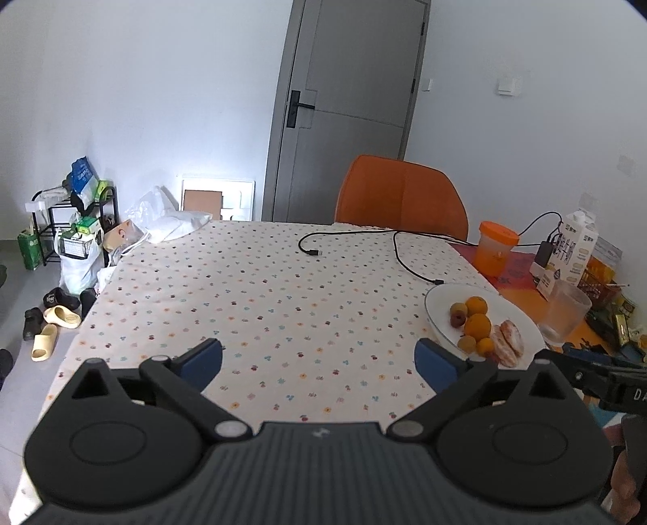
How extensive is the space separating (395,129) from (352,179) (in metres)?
1.20

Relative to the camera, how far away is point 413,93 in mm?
1664

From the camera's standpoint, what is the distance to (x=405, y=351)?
364 millimetres

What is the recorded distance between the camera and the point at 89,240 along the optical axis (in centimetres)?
127.0

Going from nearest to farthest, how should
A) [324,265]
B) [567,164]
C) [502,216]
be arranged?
[324,265]
[567,164]
[502,216]

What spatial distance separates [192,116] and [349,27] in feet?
3.60

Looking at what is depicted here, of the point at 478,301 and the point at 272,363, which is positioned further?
the point at 478,301

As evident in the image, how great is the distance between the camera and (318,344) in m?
0.35

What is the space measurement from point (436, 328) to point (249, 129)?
166.2 cm

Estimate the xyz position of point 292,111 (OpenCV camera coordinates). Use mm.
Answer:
(-164, -936, 1602)

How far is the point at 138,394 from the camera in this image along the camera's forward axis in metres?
0.08

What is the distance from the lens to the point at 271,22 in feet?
4.24

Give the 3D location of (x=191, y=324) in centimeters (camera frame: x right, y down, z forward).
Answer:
(-15.8, 6.7, 34.2)

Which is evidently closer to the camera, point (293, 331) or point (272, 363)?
point (272, 363)

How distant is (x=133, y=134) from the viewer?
1.44m

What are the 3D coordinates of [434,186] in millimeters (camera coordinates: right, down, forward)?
(388, -286, 952)

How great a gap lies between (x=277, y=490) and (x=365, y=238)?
0.65m

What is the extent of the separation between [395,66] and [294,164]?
0.93m

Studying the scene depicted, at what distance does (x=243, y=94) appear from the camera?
1.50 metres

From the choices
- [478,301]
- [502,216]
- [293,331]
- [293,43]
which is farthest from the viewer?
[293,43]

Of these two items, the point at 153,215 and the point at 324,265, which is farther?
the point at 153,215

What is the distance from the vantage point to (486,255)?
0.61m

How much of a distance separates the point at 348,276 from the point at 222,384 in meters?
0.29
